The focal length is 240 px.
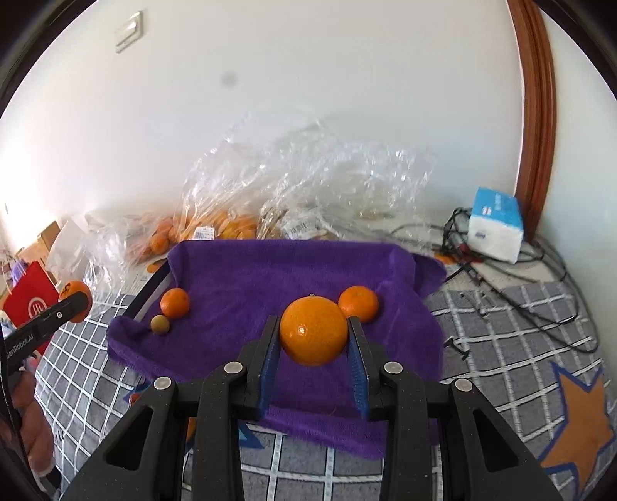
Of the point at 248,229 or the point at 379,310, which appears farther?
the point at 248,229

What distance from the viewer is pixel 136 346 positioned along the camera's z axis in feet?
0.737

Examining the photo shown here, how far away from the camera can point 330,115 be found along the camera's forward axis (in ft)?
1.113

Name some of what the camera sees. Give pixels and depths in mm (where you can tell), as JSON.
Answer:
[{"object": "checked grey cover", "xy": [521, 328]}, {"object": "small tangerine", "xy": [359, 303], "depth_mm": 221}, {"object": "tissue pack", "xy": [496, 227], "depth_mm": 257}, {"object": "red bag", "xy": [29, 299]}]

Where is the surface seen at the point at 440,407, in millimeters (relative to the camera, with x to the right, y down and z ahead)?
(43, 49, 60)

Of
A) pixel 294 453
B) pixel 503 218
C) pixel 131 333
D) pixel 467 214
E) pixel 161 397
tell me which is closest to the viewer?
pixel 161 397

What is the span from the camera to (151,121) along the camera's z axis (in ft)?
1.138

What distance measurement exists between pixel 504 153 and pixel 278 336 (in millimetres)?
518

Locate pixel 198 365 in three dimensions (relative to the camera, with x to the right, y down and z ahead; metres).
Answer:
(-0.119, 0.106, 0.209)

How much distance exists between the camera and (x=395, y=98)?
0.308m

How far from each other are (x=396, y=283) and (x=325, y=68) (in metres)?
0.348

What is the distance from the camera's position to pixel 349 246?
28.5 cm

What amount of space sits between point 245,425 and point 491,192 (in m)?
0.492

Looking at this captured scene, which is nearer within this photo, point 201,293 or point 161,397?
point 161,397

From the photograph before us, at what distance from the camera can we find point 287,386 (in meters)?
0.188

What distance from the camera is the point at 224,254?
32.5 cm

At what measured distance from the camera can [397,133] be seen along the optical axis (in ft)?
1.129

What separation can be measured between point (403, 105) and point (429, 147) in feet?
0.288
